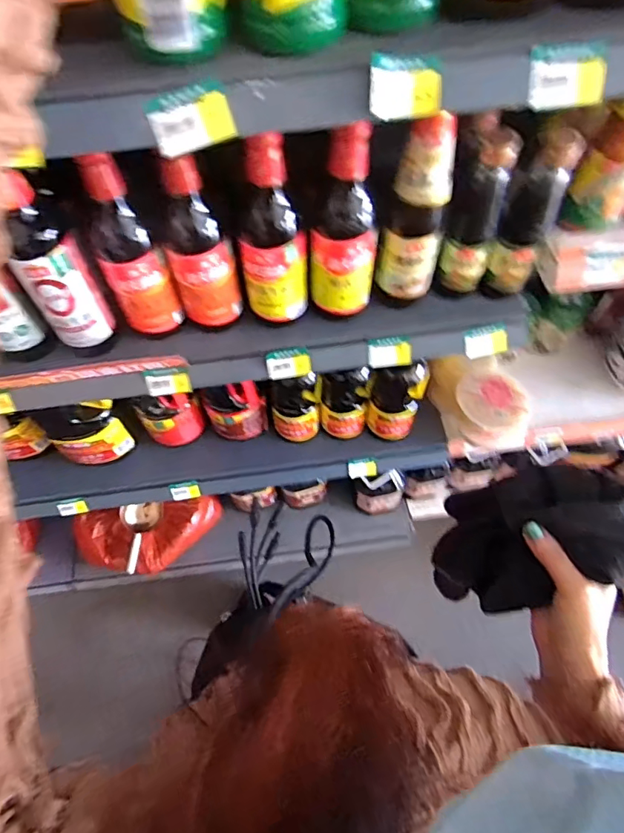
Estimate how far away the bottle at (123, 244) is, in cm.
50.6
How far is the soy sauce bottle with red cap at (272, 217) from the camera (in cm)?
51.2
